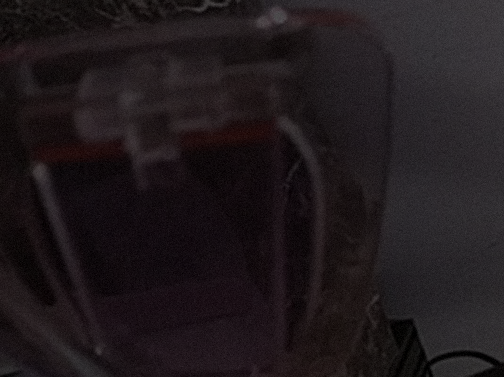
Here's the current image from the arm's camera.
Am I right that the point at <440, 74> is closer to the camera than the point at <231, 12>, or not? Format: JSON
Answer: {"result": false}
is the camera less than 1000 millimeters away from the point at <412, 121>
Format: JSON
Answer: {"result": true}
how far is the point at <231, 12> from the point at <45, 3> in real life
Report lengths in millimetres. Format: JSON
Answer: {"result_mm": 250}
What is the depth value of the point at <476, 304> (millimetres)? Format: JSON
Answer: {"result_mm": 697}
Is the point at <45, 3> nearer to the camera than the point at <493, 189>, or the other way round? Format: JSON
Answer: {"result": "point at <45, 3>"}
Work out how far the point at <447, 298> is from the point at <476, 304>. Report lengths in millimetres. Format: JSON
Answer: {"result_mm": 33}
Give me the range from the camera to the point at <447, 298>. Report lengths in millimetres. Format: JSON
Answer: {"result_mm": 709}
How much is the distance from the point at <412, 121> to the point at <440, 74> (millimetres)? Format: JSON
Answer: {"result_mm": 59}
